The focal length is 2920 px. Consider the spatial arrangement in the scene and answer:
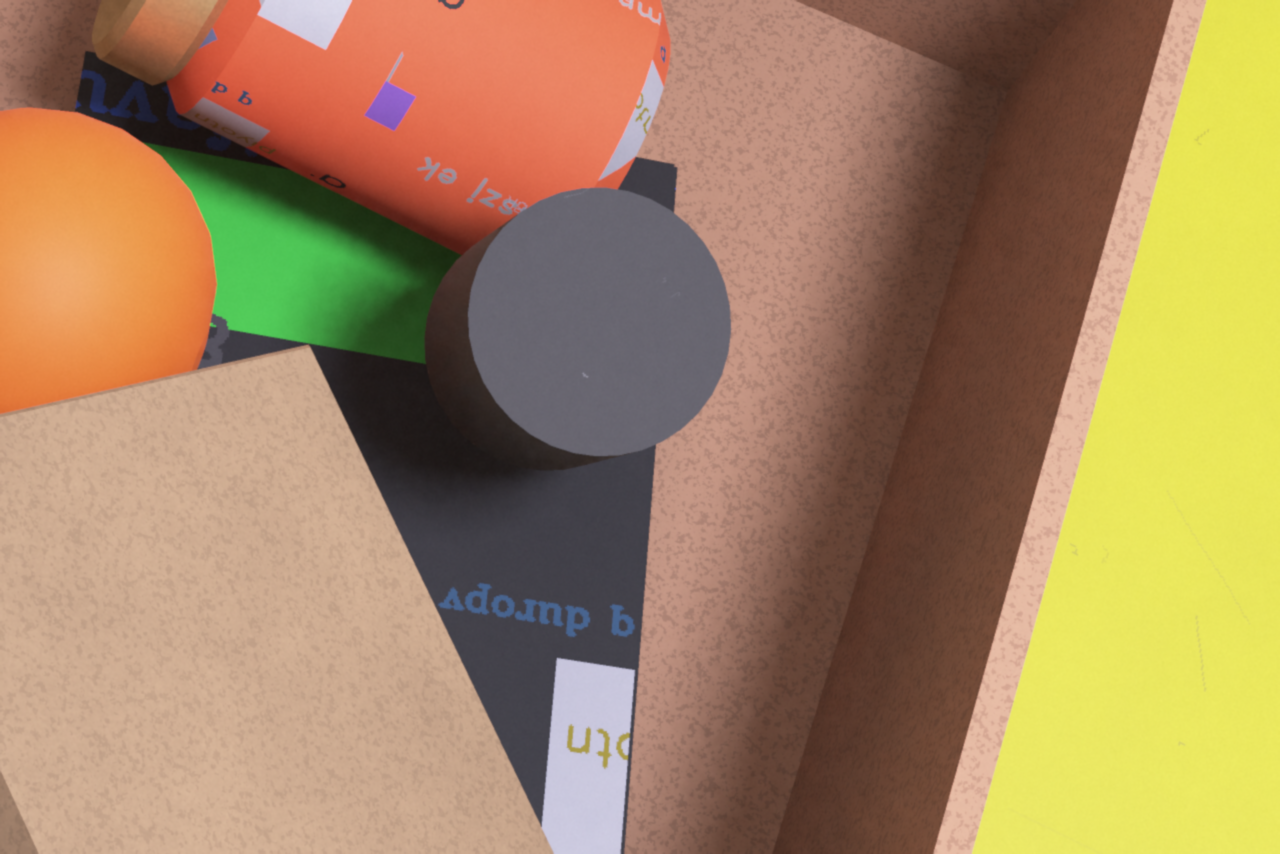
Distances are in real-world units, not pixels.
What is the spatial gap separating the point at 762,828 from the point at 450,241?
0.131m

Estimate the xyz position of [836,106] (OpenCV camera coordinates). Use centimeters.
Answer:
(4.4, -7.1, 64.8)

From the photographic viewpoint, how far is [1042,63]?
2.078 feet

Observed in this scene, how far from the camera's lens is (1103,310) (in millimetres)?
506

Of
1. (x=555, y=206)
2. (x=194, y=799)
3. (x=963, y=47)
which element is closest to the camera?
(x=194, y=799)

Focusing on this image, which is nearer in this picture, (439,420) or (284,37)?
(284,37)

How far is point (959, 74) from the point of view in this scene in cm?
65.9

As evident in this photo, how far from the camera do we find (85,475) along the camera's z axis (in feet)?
1.487

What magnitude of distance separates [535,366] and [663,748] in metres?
0.108

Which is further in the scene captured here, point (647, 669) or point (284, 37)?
point (647, 669)

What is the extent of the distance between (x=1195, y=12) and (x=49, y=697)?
24.6cm

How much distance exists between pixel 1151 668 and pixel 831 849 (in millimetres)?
118

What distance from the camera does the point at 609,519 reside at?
58.2 centimetres

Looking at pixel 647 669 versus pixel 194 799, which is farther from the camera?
pixel 647 669

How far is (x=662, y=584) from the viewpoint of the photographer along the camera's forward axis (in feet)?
1.947

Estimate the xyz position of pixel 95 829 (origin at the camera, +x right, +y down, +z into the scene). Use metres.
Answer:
(-0.079, 0.058, 0.424)

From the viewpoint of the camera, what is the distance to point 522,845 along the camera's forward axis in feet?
1.603

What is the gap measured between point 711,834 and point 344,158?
0.495ft

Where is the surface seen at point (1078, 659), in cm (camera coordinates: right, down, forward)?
(9.2, 4.9, 61.4)

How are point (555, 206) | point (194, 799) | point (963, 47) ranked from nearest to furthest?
1. point (194, 799)
2. point (555, 206)
3. point (963, 47)

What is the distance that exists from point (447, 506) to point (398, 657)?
0.090 metres

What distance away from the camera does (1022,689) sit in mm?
608

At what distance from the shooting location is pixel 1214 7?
2.260ft
